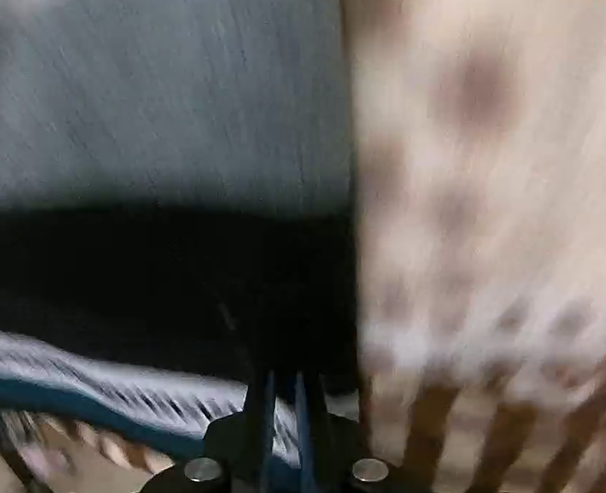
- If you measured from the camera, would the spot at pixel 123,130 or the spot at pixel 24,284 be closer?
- The spot at pixel 123,130
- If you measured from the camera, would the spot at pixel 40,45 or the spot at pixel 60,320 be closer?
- The spot at pixel 40,45
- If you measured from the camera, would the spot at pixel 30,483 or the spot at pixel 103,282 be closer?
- The spot at pixel 103,282
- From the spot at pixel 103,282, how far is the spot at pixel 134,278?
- Around 2.0 cm
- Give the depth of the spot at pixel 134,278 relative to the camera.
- Around 17.8 cm
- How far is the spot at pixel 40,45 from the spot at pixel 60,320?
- Around 14.3 cm
